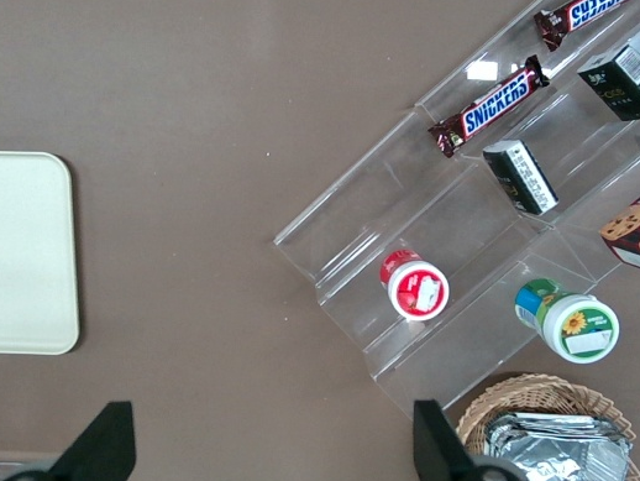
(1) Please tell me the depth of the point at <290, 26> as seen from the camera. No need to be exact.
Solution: Roughly 57cm
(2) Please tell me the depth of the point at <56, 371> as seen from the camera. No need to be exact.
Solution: Roughly 65cm
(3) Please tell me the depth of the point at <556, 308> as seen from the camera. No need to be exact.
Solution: Roughly 39cm
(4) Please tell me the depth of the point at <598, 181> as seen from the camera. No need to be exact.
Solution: Roughly 58cm
